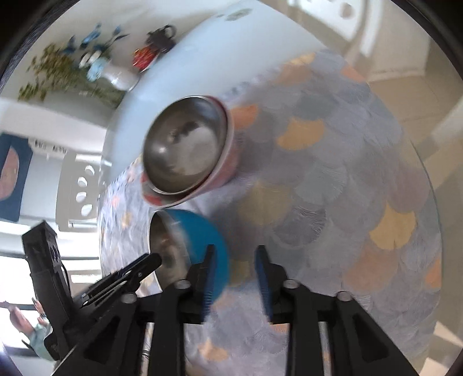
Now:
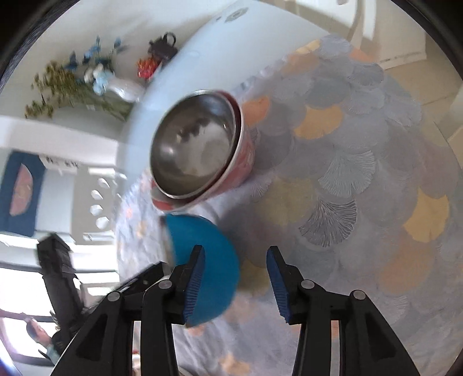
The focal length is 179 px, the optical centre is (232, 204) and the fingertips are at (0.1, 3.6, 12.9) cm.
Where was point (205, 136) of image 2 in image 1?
[195, 138]
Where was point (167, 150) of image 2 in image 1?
[159, 148]
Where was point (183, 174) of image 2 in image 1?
[172, 172]
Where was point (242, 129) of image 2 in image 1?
[229, 136]
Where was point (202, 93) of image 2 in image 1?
[195, 96]
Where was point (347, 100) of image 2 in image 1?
[330, 116]
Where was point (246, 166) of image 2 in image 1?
[230, 169]
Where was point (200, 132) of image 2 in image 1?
[190, 134]
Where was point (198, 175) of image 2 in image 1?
[185, 174]
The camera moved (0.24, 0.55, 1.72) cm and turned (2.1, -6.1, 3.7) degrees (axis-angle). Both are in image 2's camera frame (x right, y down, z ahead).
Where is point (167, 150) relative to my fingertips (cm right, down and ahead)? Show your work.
Match in image 1: (159, 148)
Lens distortion: too large to triangulate
Estimated depth ≈ 19.0 cm
Right of the camera ≈ -7.5 cm
Down from the camera ≈ -6.2 cm
Offset = (right, down, depth) - fingertips = (-7.5, -6.2, 19.0) - (0.1, 3.6, 12.9) = (-7.6, -9.8, 6.1) cm
Between the fingers? no
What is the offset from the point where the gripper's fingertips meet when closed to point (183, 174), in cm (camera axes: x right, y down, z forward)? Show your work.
Match in image 1: (172, 172)
Lens distortion: small
Corrected for the turn = (172, 172) rotated by (-2.1, 6.1, -3.7) degrees = (191, 183)
Disparity in y = 183 - 174 = 9 px, too small to triangulate
Estimated depth ≈ 19.0 cm
Right of the camera ≈ -5.5 cm
Down from the camera ≈ -3.3 cm
Offset = (right, down, depth) - fingertips = (-5.5, -3.3, 19.0) - (0.1, 3.6, 12.9) = (-5.6, -6.9, 6.1) cm
Between the fingers? no
